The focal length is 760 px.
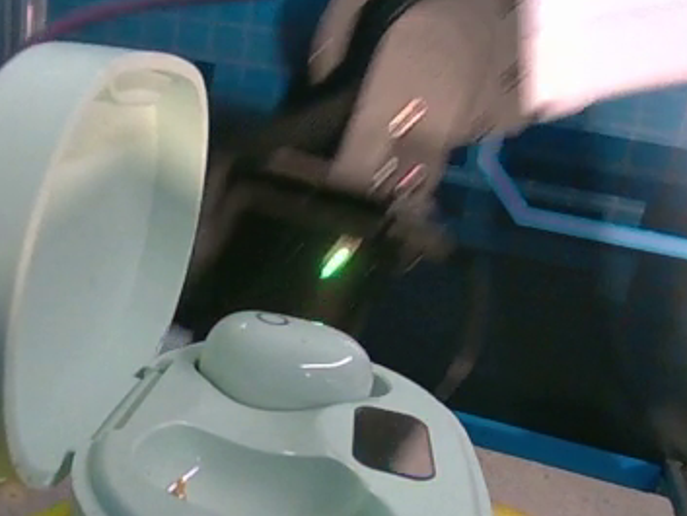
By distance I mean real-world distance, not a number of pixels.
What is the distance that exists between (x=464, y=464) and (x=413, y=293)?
698 millimetres

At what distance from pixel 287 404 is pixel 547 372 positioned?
720 millimetres

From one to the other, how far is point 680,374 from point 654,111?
24.6cm

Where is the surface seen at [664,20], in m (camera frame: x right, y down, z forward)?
(0.099, -0.073, 0.244)

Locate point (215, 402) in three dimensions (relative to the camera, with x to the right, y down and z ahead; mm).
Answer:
(-14, 16, 81)

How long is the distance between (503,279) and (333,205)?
0.54m

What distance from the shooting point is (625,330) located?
0.73m

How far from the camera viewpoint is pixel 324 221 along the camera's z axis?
229 millimetres

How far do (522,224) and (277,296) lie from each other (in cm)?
52.7

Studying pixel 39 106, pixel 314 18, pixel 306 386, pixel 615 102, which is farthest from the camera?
pixel 615 102

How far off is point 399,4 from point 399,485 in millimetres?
164

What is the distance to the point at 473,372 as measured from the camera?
782 millimetres

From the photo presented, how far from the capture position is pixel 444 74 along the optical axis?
0.691 ft

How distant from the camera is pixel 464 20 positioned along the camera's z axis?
0.684 ft

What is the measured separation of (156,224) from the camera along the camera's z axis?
101 mm

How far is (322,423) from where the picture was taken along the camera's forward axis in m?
0.08

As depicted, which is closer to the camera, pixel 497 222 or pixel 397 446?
pixel 397 446

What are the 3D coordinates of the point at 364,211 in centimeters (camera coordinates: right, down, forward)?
(0.6, -1.4, 23.0)

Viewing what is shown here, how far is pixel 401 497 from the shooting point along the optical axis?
0.07m

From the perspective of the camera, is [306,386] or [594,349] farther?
[594,349]

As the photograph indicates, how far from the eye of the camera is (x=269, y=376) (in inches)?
3.24

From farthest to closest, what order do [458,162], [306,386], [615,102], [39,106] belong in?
1. [458,162]
2. [615,102]
3. [306,386]
4. [39,106]

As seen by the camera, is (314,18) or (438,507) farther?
(314,18)
